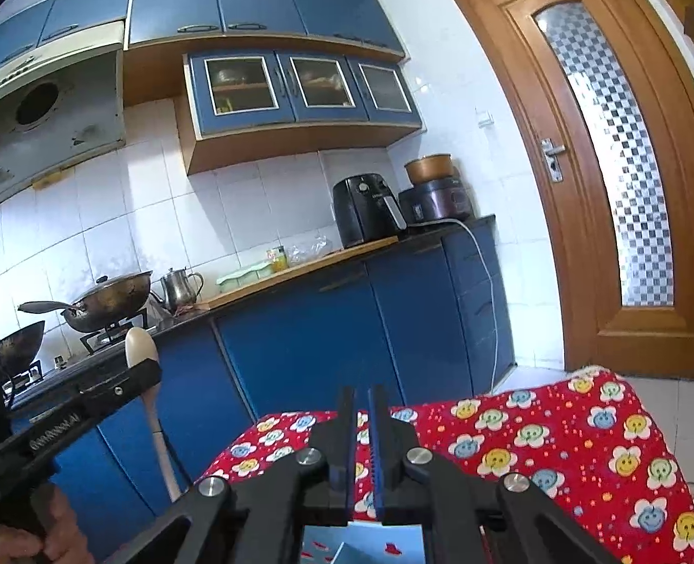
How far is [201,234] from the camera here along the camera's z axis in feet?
3.81

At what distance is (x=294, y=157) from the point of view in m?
1.41

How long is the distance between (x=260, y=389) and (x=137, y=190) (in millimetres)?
939

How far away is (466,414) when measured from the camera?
34.9 cm

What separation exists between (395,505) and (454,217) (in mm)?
1370

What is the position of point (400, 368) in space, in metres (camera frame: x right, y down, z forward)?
(0.178, 0.284, 1.003)

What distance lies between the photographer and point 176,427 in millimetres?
609

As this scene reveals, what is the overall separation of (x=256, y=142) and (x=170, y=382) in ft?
3.00

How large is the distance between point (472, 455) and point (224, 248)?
1.17 metres

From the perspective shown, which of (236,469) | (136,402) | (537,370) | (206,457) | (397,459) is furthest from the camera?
(537,370)

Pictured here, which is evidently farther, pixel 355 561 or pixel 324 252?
pixel 324 252

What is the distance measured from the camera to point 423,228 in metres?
1.29

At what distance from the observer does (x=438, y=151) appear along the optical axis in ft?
4.85

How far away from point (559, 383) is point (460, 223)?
3.125 feet

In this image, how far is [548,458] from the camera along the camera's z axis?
22.3cm

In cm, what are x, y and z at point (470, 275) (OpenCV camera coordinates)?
(51.6, -3.6, 124.9)

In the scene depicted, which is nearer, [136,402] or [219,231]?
[136,402]

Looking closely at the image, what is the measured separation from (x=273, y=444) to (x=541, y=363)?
1.43 meters

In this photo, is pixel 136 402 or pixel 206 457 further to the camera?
pixel 206 457

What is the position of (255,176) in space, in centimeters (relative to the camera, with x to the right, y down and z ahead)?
(-40.4, -46.9, 130.0)

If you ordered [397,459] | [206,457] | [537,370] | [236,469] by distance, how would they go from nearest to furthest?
[397,459] < [236,469] < [206,457] < [537,370]

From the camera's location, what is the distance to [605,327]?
1.00 meters

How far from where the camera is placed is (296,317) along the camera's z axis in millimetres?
806
